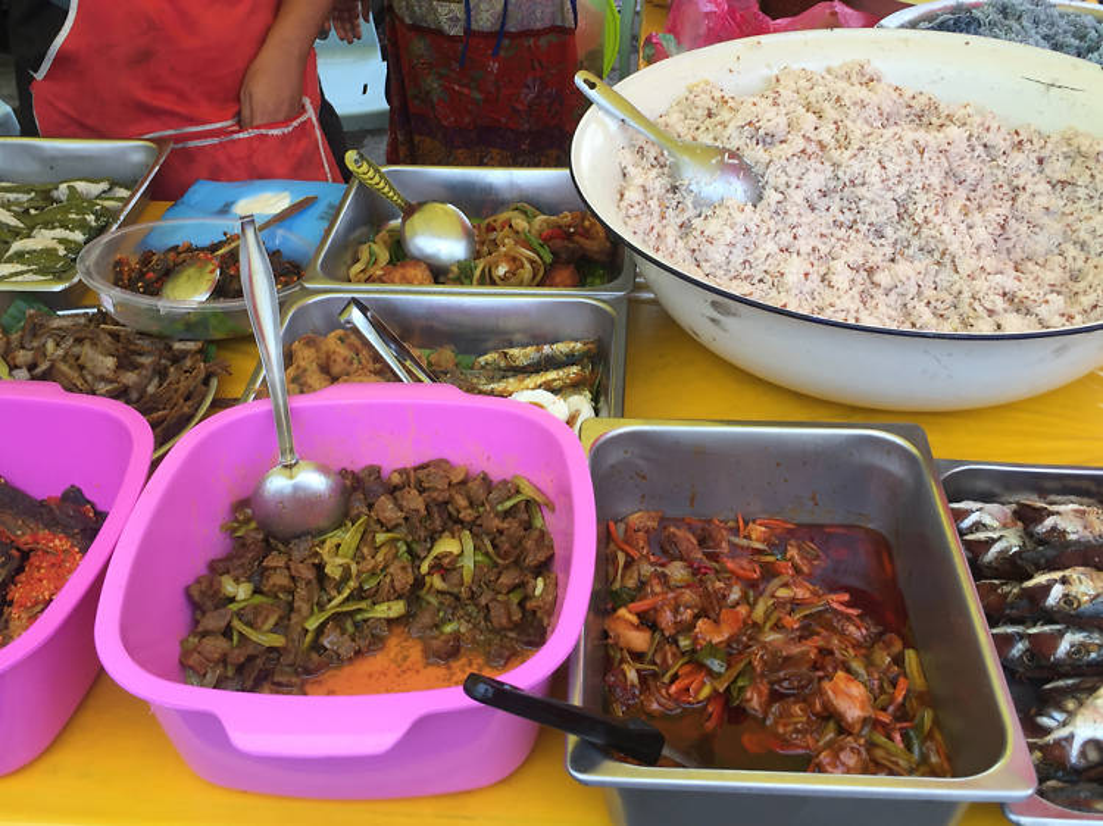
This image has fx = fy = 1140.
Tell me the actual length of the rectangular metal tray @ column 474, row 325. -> ~32.2 cm
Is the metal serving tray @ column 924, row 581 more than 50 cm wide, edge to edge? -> no
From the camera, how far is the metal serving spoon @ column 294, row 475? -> ~78.8 cm
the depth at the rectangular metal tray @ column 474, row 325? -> ~109.4 cm
